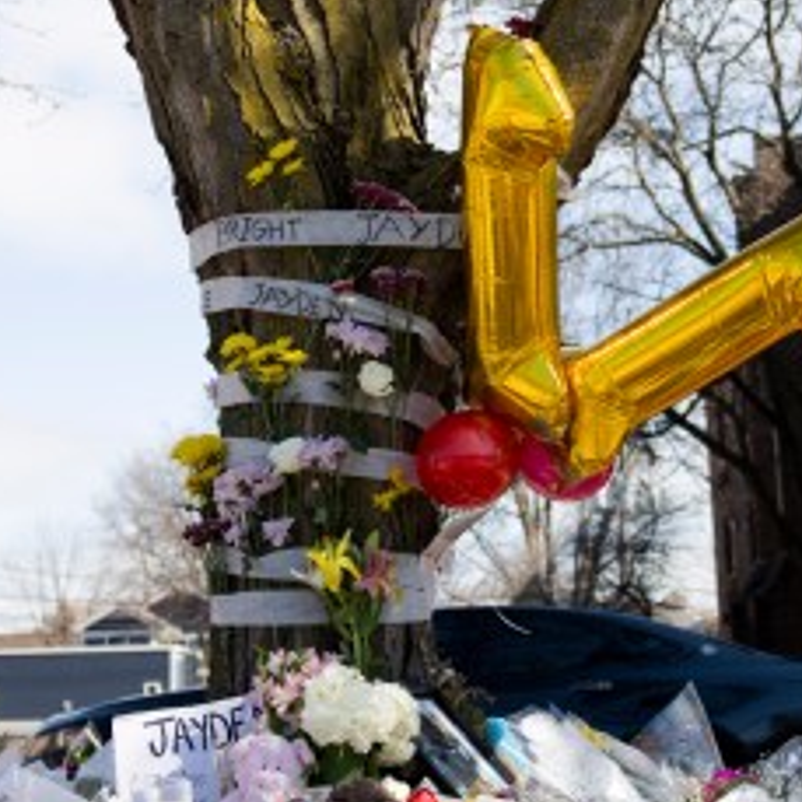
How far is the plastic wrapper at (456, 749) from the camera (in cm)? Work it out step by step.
Edges: (418, 701), (501, 795)
Actual span ≈ 38.1 cm
Apparent span = √((501 − 418)² + (795 − 701)²) = 125 px
Focal length ≈ 1740 px
Depth = focal length × actual span / apparent span = 1740 × 38.1 / 125 = 530.4 cm
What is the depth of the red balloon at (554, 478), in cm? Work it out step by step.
Edges: (518, 447), (609, 481)
Actual span ≈ 31.8 cm
Apparent span = √((609 − 518)² + (481 − 447)²) = 97 px
Depth = focal length × actual span / apparent span = 1740 × 31.8 / 97 = 570.4 cm
